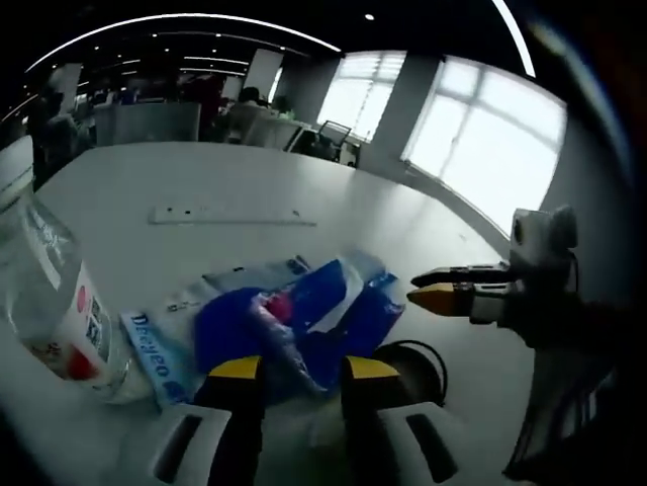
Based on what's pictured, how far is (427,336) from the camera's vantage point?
24.8 cm

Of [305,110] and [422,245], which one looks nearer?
[422,245]

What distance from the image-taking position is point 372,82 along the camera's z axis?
2.52 m

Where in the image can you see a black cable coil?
[414, 365]

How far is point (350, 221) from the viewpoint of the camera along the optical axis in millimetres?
426

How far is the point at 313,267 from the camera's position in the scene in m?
0.29

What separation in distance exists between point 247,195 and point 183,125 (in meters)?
0.84

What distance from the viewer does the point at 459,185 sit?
180.4cm

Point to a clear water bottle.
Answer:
[51, 304]

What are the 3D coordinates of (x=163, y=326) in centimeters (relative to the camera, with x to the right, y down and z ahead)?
(-14.6, 6.7, 15.9)

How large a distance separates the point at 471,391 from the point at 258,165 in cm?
67.2

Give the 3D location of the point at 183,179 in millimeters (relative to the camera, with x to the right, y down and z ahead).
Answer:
(-295, -170, 389)

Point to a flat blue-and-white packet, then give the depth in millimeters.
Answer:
(157, 344), 143 millimeters

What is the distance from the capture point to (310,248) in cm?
32.2

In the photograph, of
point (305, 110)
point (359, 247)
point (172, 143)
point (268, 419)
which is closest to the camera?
point (268, 419)

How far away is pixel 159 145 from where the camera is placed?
0.55m

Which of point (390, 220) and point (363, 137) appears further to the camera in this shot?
point (363, 137)

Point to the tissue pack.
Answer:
[324, 314]

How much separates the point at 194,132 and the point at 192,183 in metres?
0.75

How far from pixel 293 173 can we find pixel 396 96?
9.159 ft

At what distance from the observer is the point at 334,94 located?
3.35m
